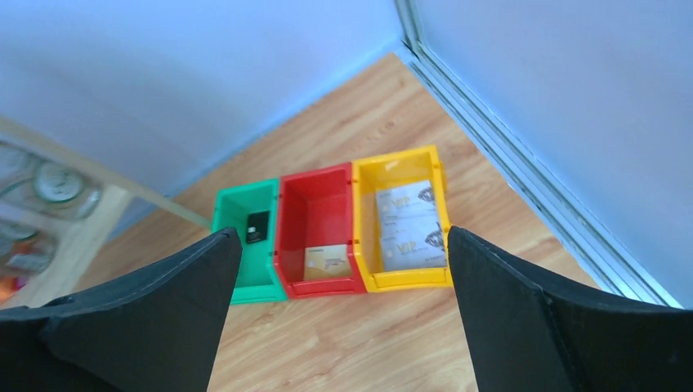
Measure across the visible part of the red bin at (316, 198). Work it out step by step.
Physical size ≈ 18.3 cm
Opposite edges: (307, 171), (322, 295)
Size in pixels = √((322 - 307)² + (295 - 171)²) = 125 px
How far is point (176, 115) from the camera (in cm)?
63.4
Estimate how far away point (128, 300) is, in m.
0.076
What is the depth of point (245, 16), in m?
0.554
